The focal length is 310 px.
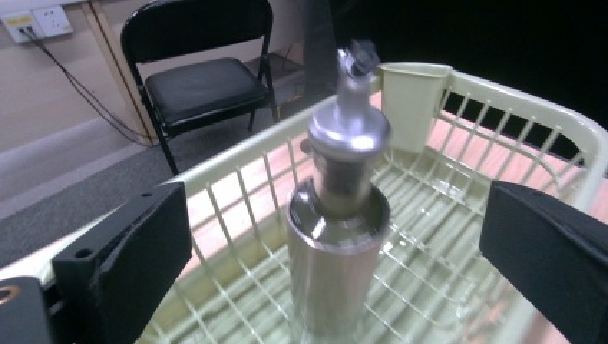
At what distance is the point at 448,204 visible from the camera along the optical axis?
1.254 feet

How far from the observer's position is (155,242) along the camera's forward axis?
7.4 cm

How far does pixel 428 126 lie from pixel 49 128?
4.917ft

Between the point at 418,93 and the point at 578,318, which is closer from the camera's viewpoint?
the point at 578,318

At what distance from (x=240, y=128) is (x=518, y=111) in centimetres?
150.2

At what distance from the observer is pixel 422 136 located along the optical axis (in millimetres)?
365

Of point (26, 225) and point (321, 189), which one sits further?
point (26, 225)

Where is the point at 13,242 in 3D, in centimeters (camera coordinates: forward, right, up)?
(118.6, -111.5, -27.1)

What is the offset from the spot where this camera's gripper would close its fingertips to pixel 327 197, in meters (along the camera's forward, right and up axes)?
(0.036, 0.002, -0.004)

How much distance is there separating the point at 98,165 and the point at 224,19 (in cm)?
101.5

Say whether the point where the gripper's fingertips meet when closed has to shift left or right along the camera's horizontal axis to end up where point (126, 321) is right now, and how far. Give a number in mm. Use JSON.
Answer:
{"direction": "left", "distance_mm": 46}

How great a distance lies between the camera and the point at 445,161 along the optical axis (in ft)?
1.29

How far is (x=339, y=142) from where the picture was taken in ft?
0.42

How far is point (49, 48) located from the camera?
1127 mm

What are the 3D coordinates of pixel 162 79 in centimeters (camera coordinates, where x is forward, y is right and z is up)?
(117.8, -53.8, 35.3)

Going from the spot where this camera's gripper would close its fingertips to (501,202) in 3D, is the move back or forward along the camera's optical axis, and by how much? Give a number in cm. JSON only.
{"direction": "back", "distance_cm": 2.9}

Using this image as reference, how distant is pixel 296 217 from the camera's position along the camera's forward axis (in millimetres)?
163

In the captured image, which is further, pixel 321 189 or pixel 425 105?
pixel 425 105

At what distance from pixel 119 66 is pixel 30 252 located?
804 mm

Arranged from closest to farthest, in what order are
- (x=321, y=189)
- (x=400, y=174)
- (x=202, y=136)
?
(x=321, y=189) < (x=400, y=174) < (x=202, y=136)

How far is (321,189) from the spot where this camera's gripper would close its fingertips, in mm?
36

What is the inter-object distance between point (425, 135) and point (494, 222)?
0.971 feet

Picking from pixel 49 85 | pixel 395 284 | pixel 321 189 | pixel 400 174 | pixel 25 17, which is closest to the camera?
pixel 321 189

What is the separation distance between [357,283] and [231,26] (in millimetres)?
955

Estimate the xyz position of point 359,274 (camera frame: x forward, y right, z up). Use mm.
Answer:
(165, 29, -54)

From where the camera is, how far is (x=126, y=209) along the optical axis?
7.4cm

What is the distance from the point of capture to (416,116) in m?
0.36
